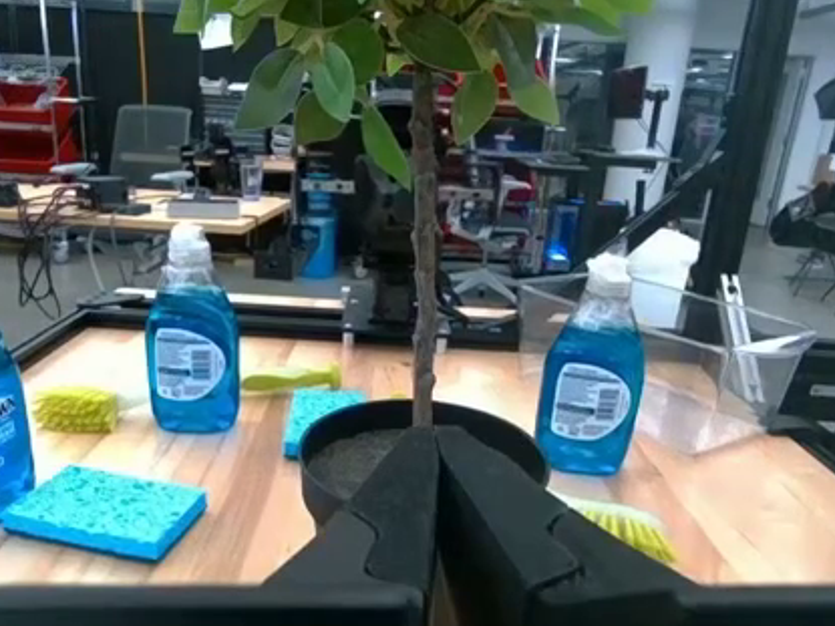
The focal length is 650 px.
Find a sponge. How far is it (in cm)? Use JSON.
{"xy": [95, 510], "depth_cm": 39.5}
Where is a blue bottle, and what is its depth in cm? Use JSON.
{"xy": [590, 389], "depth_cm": 48.1}
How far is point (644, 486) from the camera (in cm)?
48.8
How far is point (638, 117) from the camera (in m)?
3.91
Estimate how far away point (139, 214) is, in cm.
198.6
